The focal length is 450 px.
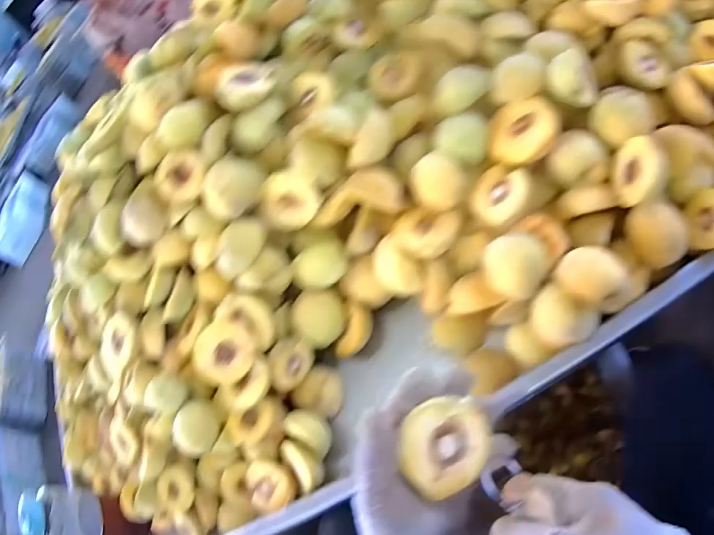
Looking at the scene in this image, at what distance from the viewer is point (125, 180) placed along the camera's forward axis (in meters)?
0.573

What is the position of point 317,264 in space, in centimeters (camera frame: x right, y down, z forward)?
(-4.6, -0.4, 53.0)

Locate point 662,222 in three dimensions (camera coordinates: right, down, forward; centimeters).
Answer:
(28.9, -5.0, 36.2)

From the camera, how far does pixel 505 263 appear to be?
1.375 ft

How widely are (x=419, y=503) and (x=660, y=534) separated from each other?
165 mm

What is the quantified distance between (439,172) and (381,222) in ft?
0.305

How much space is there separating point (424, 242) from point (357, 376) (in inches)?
8.04

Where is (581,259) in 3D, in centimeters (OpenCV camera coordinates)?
(20.1, -1.0, 37.2)

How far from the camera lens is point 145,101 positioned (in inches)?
19.77

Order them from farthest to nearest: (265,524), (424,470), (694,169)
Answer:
(265,524) > (694,169) > (424,470)

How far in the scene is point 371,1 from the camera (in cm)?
53.4

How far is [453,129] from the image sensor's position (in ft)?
1.542

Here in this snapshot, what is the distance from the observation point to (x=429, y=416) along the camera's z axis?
29.0 centimetres

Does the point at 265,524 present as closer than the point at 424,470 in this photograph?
No

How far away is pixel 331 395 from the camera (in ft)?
1.774

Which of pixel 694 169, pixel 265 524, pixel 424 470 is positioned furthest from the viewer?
pixel 265 524

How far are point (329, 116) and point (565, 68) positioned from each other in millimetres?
259

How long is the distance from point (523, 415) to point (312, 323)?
45.1 cm

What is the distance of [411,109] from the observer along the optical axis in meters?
0.494

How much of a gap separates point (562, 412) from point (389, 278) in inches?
18.67

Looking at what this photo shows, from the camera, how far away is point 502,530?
0.233 metres
